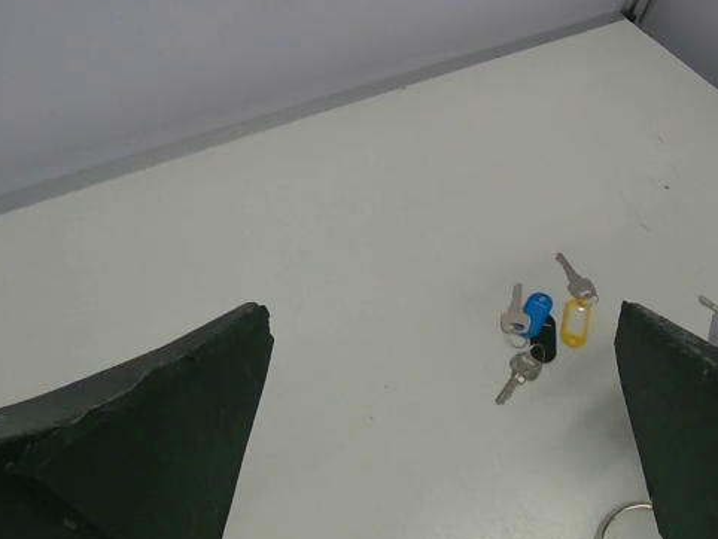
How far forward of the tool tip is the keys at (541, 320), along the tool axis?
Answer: 19.1 cm.
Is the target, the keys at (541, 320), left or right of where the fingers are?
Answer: Right.
